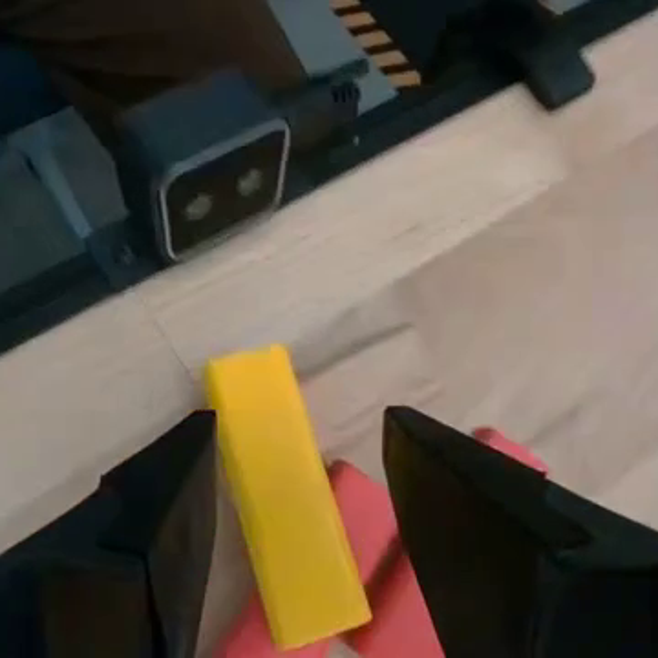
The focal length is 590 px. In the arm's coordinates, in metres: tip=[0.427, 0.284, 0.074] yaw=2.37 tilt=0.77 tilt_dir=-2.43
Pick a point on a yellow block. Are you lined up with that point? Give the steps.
Yellow block: at (282, 492)
Where the gripper would land if lowered straight down: (272, 471)
Gap right in the picture ~ 0.002 m
Gap up in the picture ~ -0.005 m
Picture right, in the arm's axes = (cos(yaw), sin(yaw)) = (cos(2.37), sin(2.37)) = (-0.717, 0.697)
Picture up, in the arm's axes = (-sin(yaw), cos(yaw)) = (-0.697, -0.717)
Move = gap right * picture right + gap up * picture up = 0.002 * (-0.717, 0.697) + (-0.005) * (-0.697, -0.717) = (0.002, 0.005) m
Goal = tip + move = (0.427, 0.284) + (0.002, 0.005) = (0.429, 0.289) m
Distance to move = sqrt(0.002**2 + 0.005**2) = 0.005 m
Lined up (within 0.02 m)? 0.005 < 0.02, so yes
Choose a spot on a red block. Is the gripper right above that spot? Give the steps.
Red block: at (384, 541)
Where the gripper would land if lowered straight down: (272, 471)
Gap right in the picture ~ 0.032 m
Gap up in the picture ~ -0.015 m
Picture right, in the arm's axes = (cos(yaw), sin(yaw)) = (cos(2.37), sin(2.37)) = (-0.717, 0.697)
Picture up, in the arm's axes = (-sin(yaw), cos(yaw)) = (-0.697, -0.717)
Move = gap right * picture right + gap up * picture up = 0.032 * (-0.717, 0.697) + (-0.015) * (-0.697, -0.717) = (-0.012, 0.033) m
Goal = tip + move = (0.427, 0.284) + (-0.012, 0.033) = (0.415, 0.317) m
Distance to move = sqrt((-0.012)**2 + 0.033**2) = 0.035 m
Lined up (within 0.02 m)? 0.035 >= 0.02, so no
